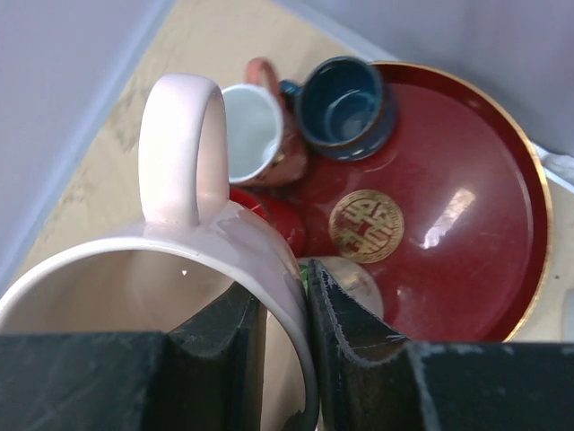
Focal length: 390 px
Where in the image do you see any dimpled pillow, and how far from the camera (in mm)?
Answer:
dimpled pillow not found
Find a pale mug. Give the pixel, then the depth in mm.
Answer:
(x=173, y=242), 97 mm
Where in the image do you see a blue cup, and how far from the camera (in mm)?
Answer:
(x=343, y=107), 383 mm
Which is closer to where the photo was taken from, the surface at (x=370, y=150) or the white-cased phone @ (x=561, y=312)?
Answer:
not in this picture
